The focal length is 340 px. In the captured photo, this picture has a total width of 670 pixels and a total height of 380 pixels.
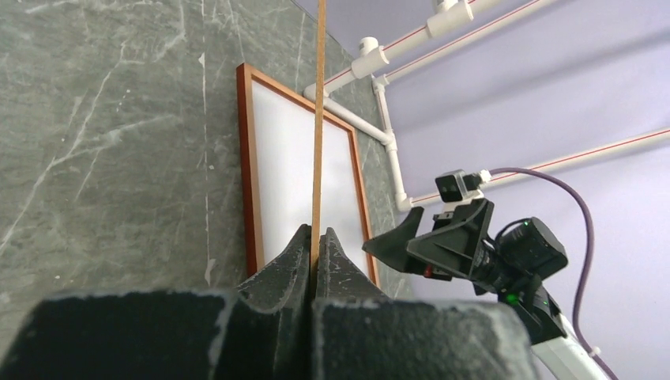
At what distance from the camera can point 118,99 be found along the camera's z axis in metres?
0.371

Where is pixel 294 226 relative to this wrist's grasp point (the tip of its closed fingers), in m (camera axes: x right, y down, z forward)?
(-0.059, 0.039, 0.410)

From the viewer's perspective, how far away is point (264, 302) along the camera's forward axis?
71 mm

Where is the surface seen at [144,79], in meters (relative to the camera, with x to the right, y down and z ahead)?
(-0.226, -0.134, 0.404)

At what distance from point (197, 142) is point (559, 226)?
2.428 feet

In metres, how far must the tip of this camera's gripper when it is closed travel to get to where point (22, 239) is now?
0.278

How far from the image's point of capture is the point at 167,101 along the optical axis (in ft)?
1.383

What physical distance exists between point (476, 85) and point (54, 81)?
878 mm

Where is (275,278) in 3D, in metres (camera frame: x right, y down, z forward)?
(-0.015, 0.022, 0.088)

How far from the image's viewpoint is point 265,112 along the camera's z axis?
1.875 ft

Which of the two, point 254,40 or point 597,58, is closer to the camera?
point 254,40

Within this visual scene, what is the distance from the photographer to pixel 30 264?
0.275 m

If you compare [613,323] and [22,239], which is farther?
[613,323]

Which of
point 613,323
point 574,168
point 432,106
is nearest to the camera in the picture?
point 613,323

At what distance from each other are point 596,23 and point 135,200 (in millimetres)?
975

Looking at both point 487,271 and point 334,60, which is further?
point 334,60

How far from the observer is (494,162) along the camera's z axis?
839 mm

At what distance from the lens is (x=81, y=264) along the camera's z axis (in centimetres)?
30.3

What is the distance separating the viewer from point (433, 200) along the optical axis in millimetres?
891

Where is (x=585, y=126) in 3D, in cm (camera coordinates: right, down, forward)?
(55.3, -14.5, 74.0)

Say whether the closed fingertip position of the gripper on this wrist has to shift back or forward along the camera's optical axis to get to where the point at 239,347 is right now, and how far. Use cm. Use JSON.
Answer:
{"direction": "back", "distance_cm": 11.0}

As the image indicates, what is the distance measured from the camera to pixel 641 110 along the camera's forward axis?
690 millimetres

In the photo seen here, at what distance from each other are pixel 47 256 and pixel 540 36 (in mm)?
1013

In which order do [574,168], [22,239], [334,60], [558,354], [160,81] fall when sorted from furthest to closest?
[334,60]
[574,168]
[558,354]
[160,81]
[22,239]

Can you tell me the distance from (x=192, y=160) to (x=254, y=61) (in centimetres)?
24.5

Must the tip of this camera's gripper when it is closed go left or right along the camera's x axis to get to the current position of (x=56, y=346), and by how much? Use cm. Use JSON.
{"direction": "left", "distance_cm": 1.9}

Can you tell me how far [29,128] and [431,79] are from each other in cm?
90.7
